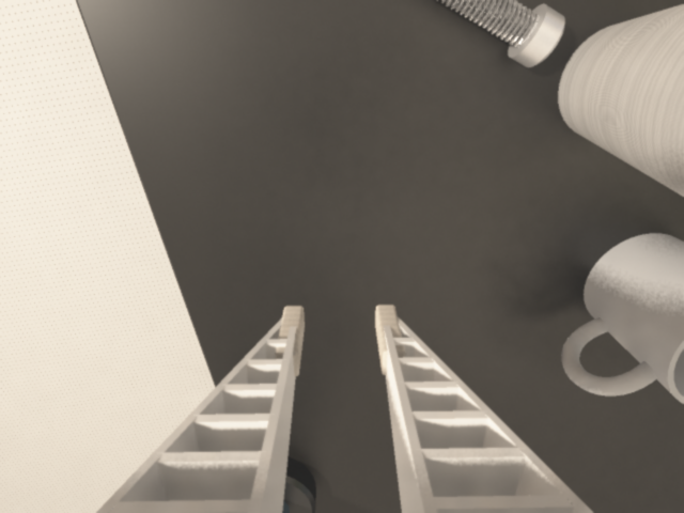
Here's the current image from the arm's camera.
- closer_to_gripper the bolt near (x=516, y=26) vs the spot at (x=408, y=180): spot at (x=408, y=180)
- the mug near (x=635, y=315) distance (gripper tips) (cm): 19.7
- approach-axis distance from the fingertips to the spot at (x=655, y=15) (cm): 9.4
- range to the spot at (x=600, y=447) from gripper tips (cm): 33.9
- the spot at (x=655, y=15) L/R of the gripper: right
